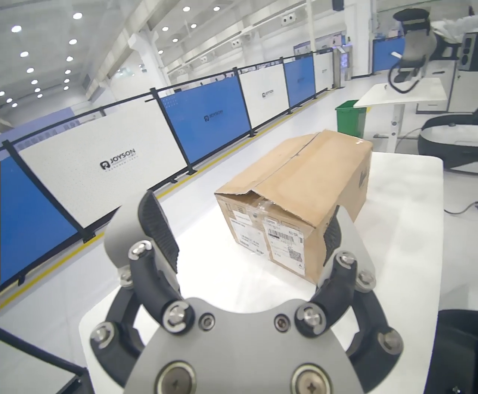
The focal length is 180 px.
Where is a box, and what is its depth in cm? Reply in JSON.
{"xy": [278, 208], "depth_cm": 30.2}
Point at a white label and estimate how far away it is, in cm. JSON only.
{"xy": [286, 241], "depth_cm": 31.0}
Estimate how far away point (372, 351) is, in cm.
6.3
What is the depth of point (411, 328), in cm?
24.2
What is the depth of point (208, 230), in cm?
55.3
